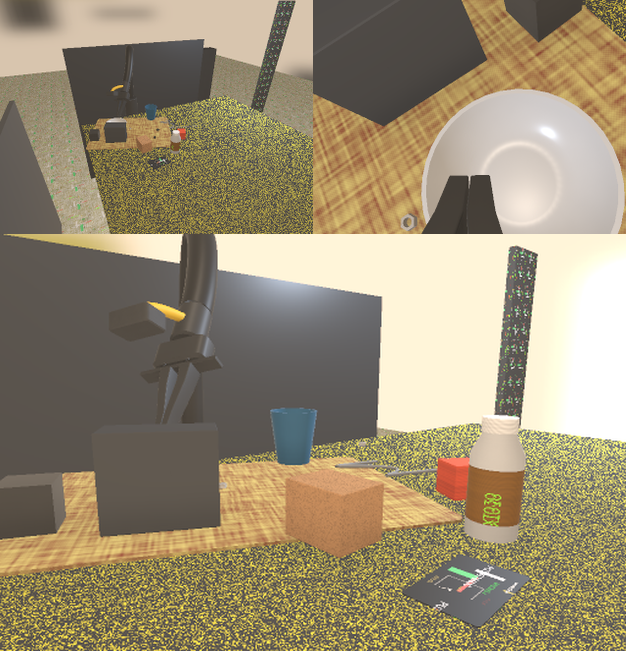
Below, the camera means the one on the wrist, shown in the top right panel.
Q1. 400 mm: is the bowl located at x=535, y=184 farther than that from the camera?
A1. nope

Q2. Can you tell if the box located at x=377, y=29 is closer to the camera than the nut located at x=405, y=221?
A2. yep

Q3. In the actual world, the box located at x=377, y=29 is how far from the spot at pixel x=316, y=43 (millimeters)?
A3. 30 mm

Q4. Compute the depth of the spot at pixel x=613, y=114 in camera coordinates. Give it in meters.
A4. 0.168 m

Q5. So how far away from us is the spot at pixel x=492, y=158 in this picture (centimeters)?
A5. 17.9 cm

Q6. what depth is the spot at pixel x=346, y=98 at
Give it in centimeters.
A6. 17.2 cm

